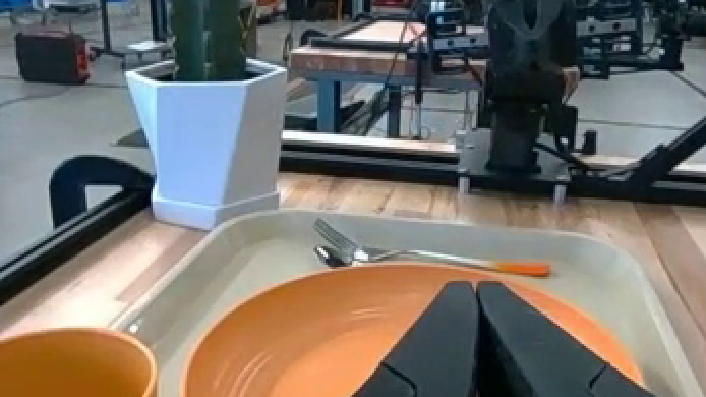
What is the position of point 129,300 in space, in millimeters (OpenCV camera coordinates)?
(-164, 76, 508)

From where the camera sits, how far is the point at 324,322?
45.0cm

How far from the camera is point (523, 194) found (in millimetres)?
735

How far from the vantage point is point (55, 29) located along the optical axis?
5422 millimetres

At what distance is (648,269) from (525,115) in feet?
0.766

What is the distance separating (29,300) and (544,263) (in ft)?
1.310

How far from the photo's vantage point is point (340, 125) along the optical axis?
1.912 meters

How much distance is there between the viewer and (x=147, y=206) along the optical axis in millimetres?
681

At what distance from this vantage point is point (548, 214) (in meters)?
0.676

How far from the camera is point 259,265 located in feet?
1.827

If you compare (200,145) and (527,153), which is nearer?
(200,145)

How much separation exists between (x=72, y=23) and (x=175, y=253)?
5804mm

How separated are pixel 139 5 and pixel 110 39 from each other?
413 millimetres

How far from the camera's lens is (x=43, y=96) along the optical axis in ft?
16.809

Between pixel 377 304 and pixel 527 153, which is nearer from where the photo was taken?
pixel 377 304

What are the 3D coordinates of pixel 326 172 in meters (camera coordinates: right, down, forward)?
(-0.029, -0.031, 0.794)

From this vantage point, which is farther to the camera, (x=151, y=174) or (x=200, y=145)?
(x=151, y=174)
